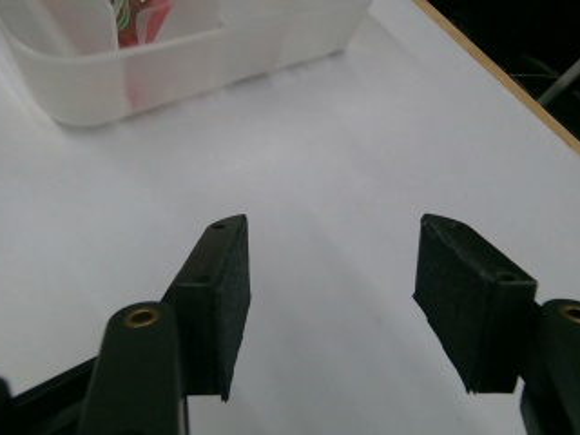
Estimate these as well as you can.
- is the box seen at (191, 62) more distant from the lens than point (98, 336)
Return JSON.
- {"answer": true}
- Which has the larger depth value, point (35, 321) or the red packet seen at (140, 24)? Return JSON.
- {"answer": "red packet seen at (140, 24)"}
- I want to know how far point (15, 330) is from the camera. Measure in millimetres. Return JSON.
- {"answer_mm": 152}
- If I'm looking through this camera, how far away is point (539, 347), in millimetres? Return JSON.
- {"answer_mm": 65}
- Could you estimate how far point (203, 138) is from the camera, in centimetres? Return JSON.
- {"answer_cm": 22.1}
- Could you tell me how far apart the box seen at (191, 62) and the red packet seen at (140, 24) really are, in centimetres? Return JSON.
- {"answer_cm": 4.1}
